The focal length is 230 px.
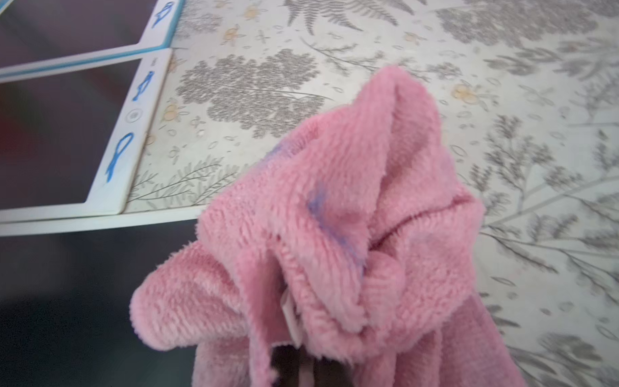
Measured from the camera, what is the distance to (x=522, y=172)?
144 mm

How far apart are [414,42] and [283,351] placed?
0.23m

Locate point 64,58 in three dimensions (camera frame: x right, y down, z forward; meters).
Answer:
(-0.191, -0.098, 0.174)

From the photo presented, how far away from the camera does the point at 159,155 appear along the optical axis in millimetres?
144

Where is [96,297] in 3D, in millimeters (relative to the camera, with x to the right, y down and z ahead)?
(-104, 47, 109)

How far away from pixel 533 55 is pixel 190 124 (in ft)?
0.90

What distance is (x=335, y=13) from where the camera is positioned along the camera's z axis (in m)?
0.20

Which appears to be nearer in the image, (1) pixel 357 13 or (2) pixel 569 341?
(2) pixel 569 341

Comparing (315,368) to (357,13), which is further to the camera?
(357,13)

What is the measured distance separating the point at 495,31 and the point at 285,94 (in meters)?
0.19

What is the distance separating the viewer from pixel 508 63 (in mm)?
183

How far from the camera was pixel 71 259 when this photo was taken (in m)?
0.12

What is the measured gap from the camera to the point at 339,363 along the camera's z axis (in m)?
0.07

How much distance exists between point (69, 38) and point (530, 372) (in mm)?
363

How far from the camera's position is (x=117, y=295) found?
110 millimetres

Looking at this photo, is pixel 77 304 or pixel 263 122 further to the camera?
pixel 263 122

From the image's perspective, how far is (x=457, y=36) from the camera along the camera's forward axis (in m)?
0.20

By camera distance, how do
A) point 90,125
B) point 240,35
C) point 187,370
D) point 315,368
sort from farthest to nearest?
1. point 240,35
2. point 90,125
3. point 187,370
4. point 315,368

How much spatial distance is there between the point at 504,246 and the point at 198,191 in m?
0.17

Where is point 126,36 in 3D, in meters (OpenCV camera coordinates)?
(-0.151, -0.121, 0.186)

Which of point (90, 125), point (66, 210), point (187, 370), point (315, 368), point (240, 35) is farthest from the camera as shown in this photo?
point (240, 35)

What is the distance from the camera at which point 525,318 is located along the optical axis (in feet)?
0.37

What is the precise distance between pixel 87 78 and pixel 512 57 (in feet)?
1.09
